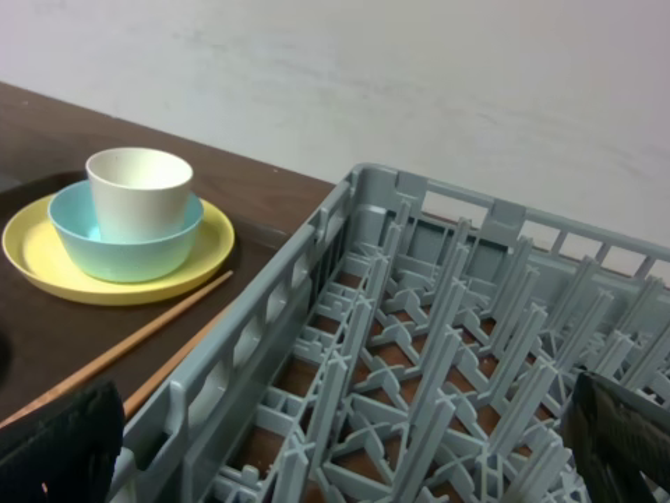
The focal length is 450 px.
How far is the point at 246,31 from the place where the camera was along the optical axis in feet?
1.912

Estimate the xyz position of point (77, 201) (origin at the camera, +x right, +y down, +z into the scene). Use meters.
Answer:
(-0.215, -0.041, 0.376)

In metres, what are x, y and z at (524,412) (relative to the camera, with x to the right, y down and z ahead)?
(0.110, 0.093, 0.261)

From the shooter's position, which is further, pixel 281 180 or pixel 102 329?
pixel 281 180

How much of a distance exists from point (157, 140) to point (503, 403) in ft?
1.856

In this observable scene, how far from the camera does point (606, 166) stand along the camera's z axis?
20.38 inches

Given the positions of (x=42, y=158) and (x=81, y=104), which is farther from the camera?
(x=81, y=104)

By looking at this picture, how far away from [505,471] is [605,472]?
0.216 metres

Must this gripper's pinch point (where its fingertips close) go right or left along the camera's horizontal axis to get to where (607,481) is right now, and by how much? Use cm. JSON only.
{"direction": "right", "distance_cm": 5.0}

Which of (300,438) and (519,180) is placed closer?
(300,438)

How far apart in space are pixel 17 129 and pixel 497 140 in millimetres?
619

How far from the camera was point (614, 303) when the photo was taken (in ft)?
1.336

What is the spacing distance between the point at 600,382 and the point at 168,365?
0.908 feet

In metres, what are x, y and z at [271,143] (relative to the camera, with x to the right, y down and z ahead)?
(-0.090, -0.153, 0.639)

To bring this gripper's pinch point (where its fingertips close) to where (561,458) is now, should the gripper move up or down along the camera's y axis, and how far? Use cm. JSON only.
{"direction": "down", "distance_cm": 5.8}

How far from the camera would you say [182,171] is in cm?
36.6

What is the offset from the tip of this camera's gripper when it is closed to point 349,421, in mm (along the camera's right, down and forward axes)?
(9, 71, 188)

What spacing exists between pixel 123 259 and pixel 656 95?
21.52 inches

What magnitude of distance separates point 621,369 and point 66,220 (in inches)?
18.81

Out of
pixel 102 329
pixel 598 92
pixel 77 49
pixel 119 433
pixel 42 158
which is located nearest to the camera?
pixel 119 433

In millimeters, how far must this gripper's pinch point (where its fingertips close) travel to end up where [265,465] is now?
192

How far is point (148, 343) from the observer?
1.050ft

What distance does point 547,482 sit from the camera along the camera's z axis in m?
0.210

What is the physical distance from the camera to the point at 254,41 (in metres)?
0.585

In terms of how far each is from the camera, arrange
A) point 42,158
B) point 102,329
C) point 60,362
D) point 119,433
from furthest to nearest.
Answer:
point 42,158, point 102,329, point 60,362, point 119,433

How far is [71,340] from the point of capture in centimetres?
30.9

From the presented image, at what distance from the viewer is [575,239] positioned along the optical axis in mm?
468
